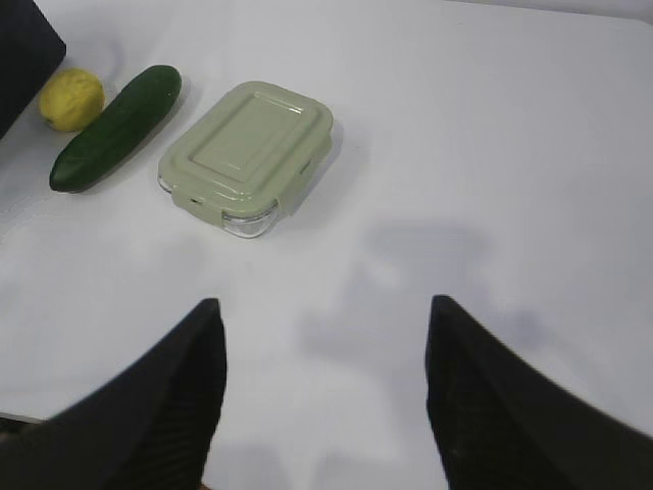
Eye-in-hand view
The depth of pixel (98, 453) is 6.2 centimetres.
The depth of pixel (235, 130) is 41.5 centimetres.
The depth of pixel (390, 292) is 39.8 centimetres.
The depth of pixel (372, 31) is 60.8 centimetres.
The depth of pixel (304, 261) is 41.3 centimetres.
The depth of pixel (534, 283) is 40.7 centimetres.
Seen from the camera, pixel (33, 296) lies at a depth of 38.8 centimetres.
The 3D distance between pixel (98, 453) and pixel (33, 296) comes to 38.3 centimetres.
